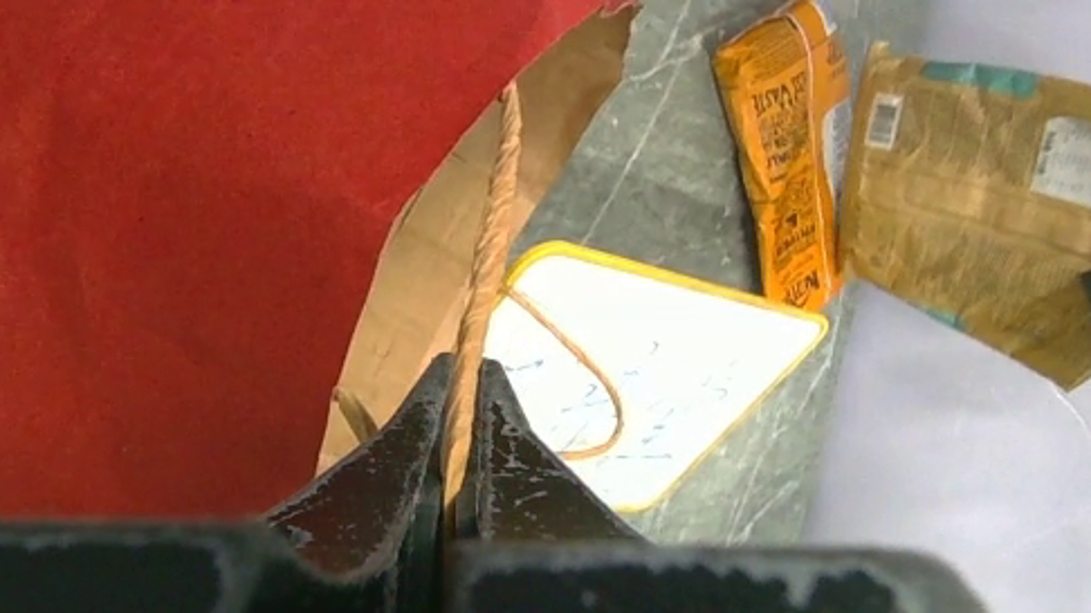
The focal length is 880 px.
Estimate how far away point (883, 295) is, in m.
0.96
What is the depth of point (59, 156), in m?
0.15
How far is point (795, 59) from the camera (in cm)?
69.3
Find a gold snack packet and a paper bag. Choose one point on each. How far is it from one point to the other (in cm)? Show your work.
Gold snack packet: pixel (1000, 183), depth ≈ 65.2 cm
Paper bag: pixel (162, 7), depth ≈ 15.5 cm
Offset in the image plane ≈ 43.0 cm
Depth offset = 65.2 - 15.5 = 49.7 cm
Straight-line distance = sqrt(offset in the image plane^2 + depth offset^2) = sqrt(43.0^2 + 49.7^2) = 65.7 cm
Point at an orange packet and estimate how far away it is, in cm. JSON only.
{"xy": [782, 70], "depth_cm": 68.5}
